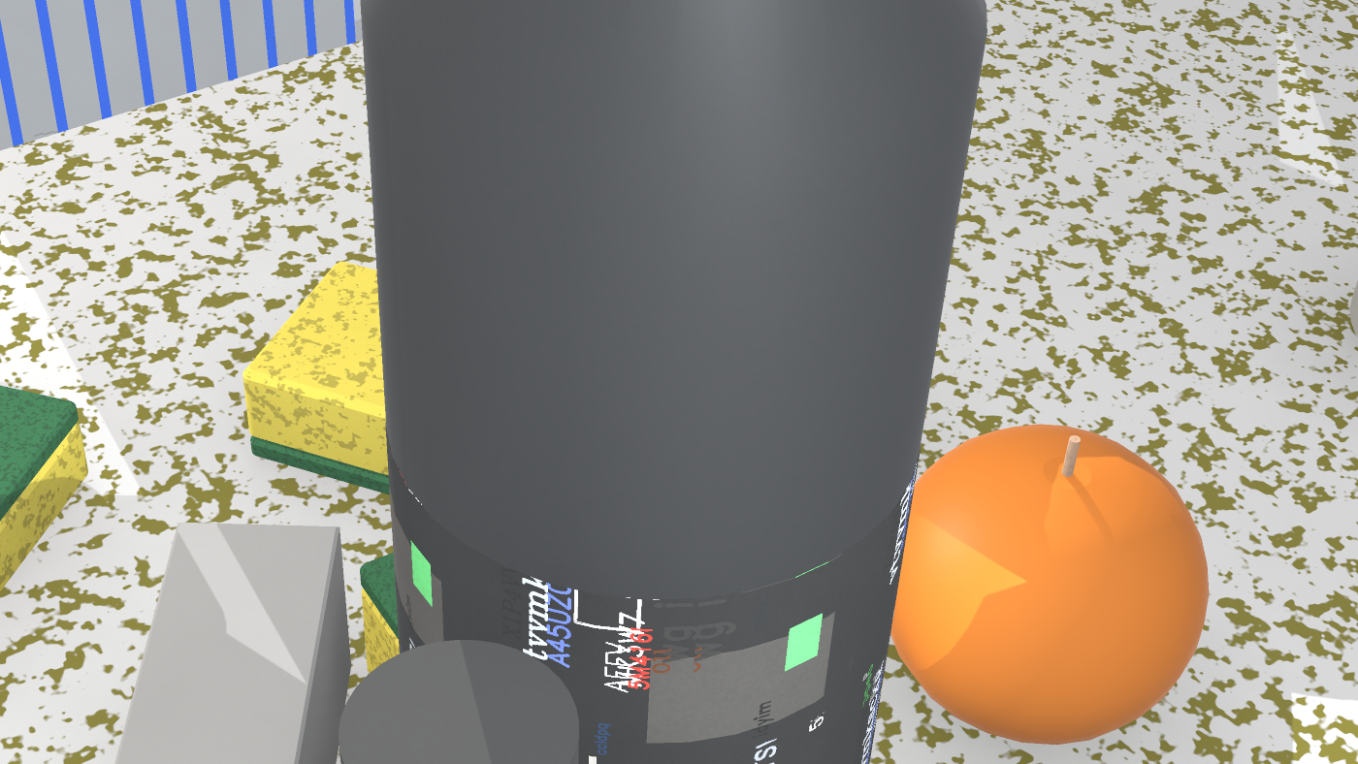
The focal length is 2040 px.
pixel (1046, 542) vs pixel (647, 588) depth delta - 14 centimetres
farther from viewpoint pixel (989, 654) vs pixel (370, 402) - pixel (370, 402)
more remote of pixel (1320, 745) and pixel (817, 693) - pixel (1320, 745)
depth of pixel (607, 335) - 27 centimetres
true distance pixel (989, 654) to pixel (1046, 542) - 3 centimetres
